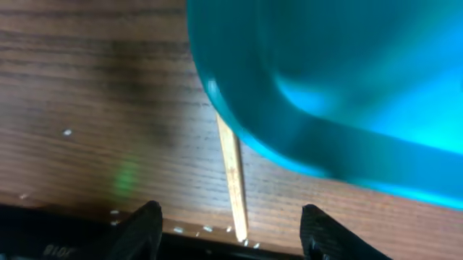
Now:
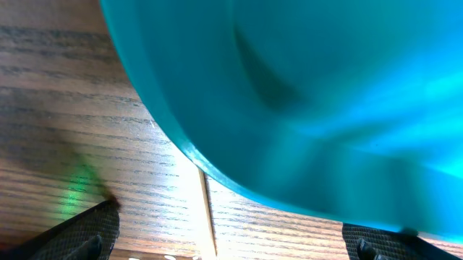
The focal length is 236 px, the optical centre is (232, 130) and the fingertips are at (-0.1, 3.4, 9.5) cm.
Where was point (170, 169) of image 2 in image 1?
[212, 144]
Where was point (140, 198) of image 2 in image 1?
[186, 170]
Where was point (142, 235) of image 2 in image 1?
[187, 205]
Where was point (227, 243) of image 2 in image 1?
[256, 215]
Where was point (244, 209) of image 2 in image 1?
[270, 180]
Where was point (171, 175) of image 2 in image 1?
[212, 150]
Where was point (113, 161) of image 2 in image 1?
[168, 137]
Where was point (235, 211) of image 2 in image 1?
[264, 183]
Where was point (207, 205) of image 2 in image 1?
[240, 176]
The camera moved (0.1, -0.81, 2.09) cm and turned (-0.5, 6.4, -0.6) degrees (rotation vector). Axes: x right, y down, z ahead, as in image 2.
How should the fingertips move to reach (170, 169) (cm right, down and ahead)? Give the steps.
Match in image 1: (212, 144)
Lens distortion: small
With the camera's turn undone = (212, 144) rotated by (0.5, -6.4, 0.6) degrees = (185, 142)
Disparity in y = 142 - 169 = -27 px
Pixels from centre = 142 - 130 = 12 px
Depth = (focal length × move down - pixels from centre × move ahead) / disparity = (236 × (-0.81) - 12 × 2.09) / (-27) = (-191.16 - 25.08) / (-27) = -216.24 / (-27) = 8.0 cm
Right of the camera = (x - centre x) × depth / focal length = (170 - 232) × 8.0 / 236 = -2.1 cm
Down from the camera = (y - centre y) × depth / focal length = (169 - 130) × 8.0 / 236 = 1.3 cm
From the fingertips = (right, down, depth) - fingertips = (-2.1, 1.3, 8.0) - (-0.1, 3.4, 9.5) = (-2.0, -2.1, -1.5) cm
Would the fingertips close on that exact spot? no
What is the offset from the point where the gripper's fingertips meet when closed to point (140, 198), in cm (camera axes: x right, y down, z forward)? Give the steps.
Match in image 1: (186, 170)
Lens distortion: small
With the camera's turn undone = (186, 170) rotated by (0.5, -6.4, 0.6) degrees = (158, 168)
Disparity in y = 168 - 198 = -30 px
Pixels from centre = 168 - 130 = 38 px
Depth = (focal length × move down - pixels from centre × move ahead) / disparity = (236 × (-0.81) - 38 × 2.09) / (-30) = (-191.16 - 79.42) / (-30) = -270.58 / (-30) = 9.0 cm
Right of the camera = (x - centre x) × depth / focal length = (140 - 232) × 9.0 / 236 = -3.5 cm
Down from the camera = (y - centre y) × depth / focal length = (198 - 130) × 9.0 / 236 = 2.6 cm
From the fingertips = (right, down, depth) - fingertips = (-3.5, 2.6, 9.0) - (-0.1, 3.4, 9.5) = (-3.4, -0.8, -0.5) cm
Would the fingertips close on that exact spot? maybe
